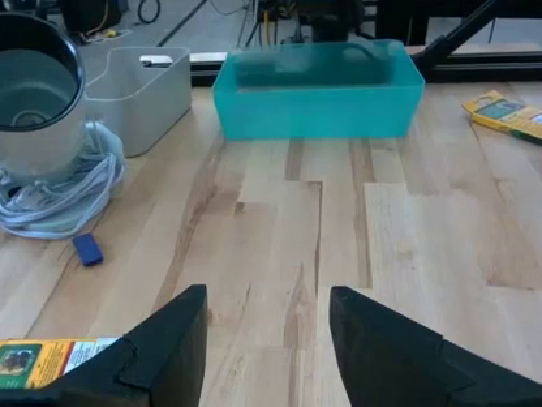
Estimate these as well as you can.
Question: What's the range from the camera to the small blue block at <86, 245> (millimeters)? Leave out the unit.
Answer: 402

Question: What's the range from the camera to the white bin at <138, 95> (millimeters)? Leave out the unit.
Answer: 520

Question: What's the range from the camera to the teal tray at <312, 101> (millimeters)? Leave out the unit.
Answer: 514

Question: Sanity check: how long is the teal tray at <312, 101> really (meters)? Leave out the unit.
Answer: 0.247

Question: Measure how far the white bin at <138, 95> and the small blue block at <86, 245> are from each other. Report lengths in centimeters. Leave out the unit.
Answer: 21.7

